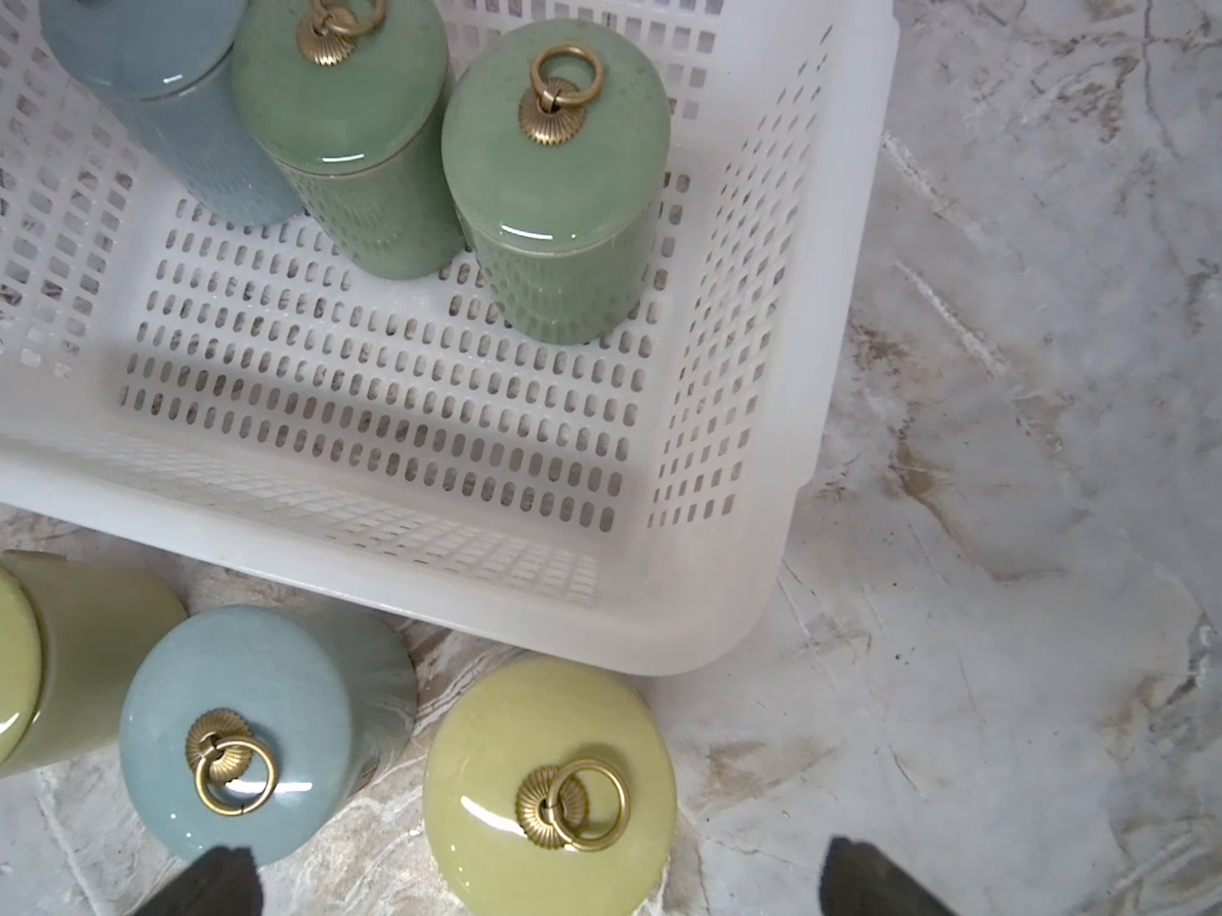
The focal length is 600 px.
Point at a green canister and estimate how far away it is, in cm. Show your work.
Pixel: (338, 72)
Edges: (261, 145), (440, 130)
Apparent span = √((440 − 261)² + (145 − 130)²) = 180 px
True span ≈ 6.3 cm
Depth = focal length × true span ÷ apparent span = 600 × 6.3 ÷ 180 = 21.0 cm
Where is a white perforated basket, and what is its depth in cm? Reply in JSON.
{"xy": [22, 329], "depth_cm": 26.4}
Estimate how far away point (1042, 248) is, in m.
0.28
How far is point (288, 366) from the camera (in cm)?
30.0
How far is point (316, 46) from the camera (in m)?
0.20
